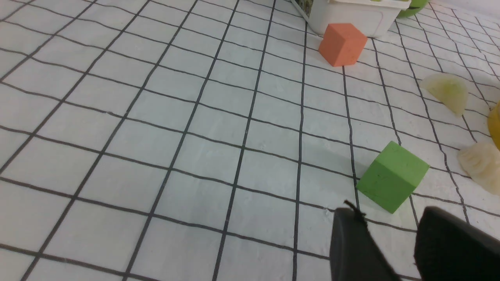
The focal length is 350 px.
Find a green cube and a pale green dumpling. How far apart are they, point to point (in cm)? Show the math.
Green cube: at (391, 178), depth ≈ 25.7 cm
Pale green dumpling: at (445, 85), depth ≈ 43.6 cm
Gap in the image plane ≈ 16.8 cm
Depth gap = 43.6 - 25.7 = 17.9 cm
Straight-line distance = √(gap in the image plane² + depth gap²) = √(16.8² + 17.9²) = 24.5 cm
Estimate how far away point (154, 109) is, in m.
0.297
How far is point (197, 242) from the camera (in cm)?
22.4
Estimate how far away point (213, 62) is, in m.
0.365
